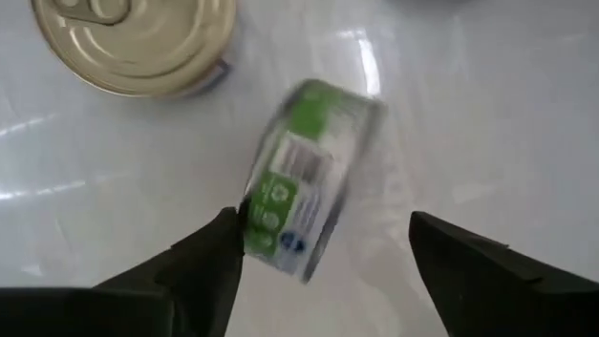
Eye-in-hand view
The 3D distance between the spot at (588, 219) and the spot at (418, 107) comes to 0.130 meters.
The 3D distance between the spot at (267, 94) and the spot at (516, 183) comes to 0.162 meters.
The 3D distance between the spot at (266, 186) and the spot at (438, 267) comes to 0.058 meters.
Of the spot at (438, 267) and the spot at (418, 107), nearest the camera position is the spot at (438, 267).
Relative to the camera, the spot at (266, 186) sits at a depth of 0.102 meters.
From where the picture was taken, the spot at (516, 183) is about 0.189 meters away.
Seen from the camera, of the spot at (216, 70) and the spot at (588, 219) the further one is the spot at (588, 219).
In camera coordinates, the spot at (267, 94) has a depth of 0.182 meters.
